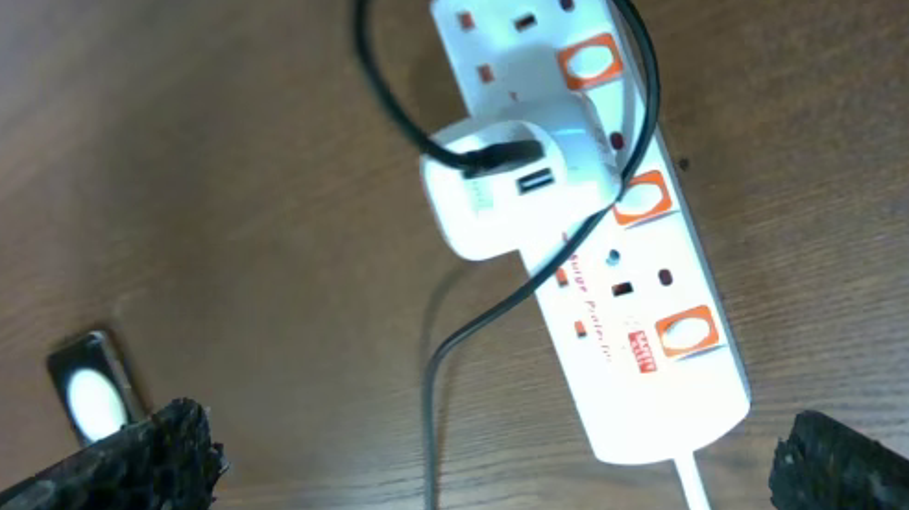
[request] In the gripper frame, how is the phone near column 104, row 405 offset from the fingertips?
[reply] left: 26.8 centimetres, down: 20.9 centimetres, forward: 23.6 centimetres
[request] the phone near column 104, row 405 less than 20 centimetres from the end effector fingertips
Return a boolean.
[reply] false
